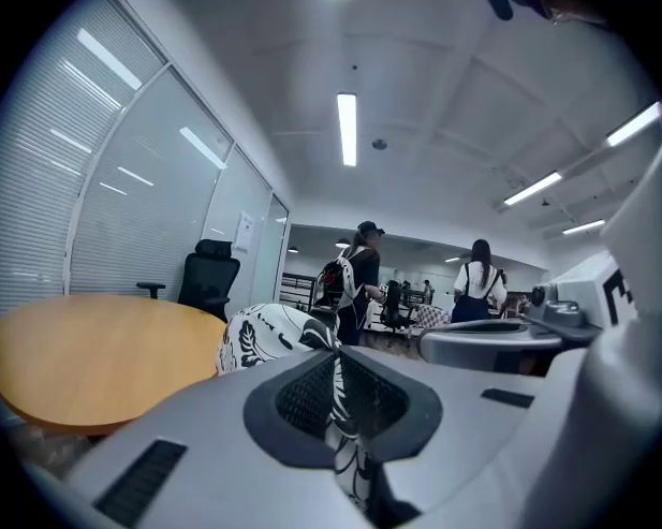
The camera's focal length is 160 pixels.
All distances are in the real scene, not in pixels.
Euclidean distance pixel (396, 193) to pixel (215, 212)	3.35 m
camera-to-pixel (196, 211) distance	1.18 m
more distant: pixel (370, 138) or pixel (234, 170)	Pixel (370, 138)
